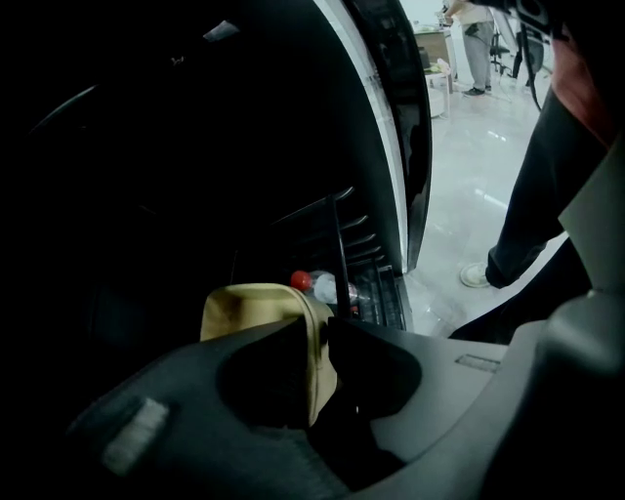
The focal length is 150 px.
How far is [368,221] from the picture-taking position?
0.25 metres

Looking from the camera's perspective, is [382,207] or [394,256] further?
[394,256]

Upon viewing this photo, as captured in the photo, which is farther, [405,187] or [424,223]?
[424,223]

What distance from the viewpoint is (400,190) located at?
8.14 inches

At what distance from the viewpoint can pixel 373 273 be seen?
44.4 centimetres

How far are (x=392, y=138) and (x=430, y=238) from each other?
2.475 feet

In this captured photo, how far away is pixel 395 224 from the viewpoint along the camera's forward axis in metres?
0.27

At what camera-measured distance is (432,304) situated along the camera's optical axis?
0.56 metres

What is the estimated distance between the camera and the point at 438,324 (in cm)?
51.1

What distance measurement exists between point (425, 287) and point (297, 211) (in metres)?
0.73

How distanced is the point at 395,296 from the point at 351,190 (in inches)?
21.50

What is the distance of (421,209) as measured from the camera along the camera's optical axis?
0.25m

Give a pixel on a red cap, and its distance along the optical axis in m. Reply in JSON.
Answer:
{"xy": [299, 280], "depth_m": 0.244}

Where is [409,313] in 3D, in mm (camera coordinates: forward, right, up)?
(564, 430, -303)

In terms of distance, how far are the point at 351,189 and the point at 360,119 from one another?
89 millimetres

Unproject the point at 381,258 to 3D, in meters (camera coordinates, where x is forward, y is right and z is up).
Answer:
(0.417, 0.200, -0.033)

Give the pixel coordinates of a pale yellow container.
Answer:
(248, 307)

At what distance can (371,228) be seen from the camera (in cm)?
27.3

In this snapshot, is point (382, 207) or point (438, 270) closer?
point (382, 207)
